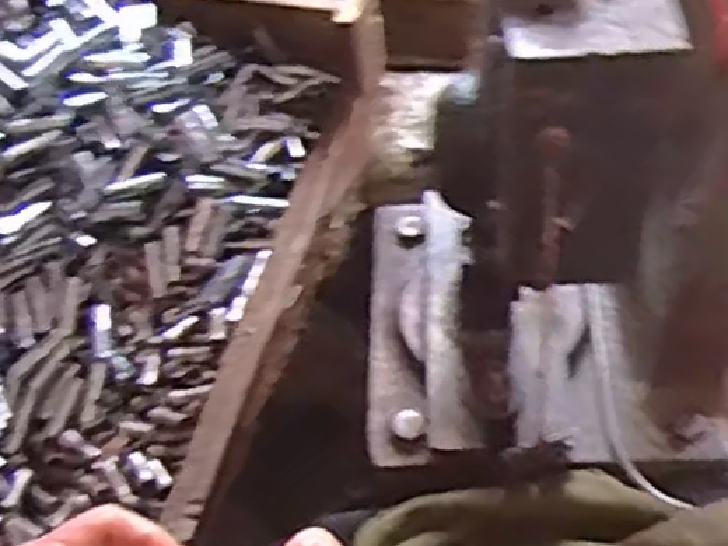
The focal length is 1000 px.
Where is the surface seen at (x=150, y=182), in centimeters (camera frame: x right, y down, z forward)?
(-14.0, -6.1, 66.2)

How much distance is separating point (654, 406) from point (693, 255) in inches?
5.68

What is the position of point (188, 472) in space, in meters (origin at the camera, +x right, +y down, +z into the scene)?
(-0.098, 0.111, 0.576)

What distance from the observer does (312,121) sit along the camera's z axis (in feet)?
2.426

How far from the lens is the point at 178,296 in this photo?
65.8cm

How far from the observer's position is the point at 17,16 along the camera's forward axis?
0.710 m

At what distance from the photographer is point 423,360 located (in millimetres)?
658

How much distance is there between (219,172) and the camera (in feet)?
2.221

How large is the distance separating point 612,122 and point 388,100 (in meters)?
0.406

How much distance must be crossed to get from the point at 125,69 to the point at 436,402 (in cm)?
31.3

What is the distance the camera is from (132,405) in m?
0.632

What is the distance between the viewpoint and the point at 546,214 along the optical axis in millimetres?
416

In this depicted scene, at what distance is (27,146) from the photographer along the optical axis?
0.648 m

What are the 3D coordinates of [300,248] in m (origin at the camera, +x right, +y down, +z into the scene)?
(-0.040, -0.017, 0.650)

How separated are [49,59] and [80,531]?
37.0cm

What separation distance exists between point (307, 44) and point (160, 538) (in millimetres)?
403

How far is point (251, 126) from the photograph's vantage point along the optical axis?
706 millimetres

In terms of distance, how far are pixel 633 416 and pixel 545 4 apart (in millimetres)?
328
